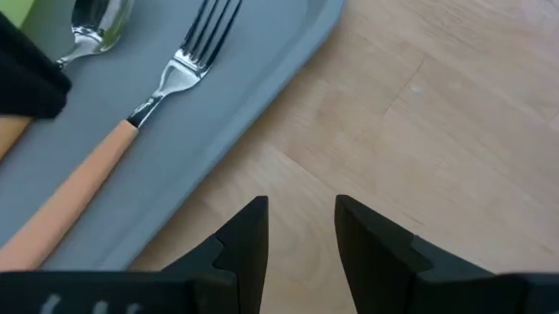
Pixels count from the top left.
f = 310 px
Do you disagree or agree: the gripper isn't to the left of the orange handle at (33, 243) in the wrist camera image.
Agree.
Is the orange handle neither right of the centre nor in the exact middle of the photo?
Yes.
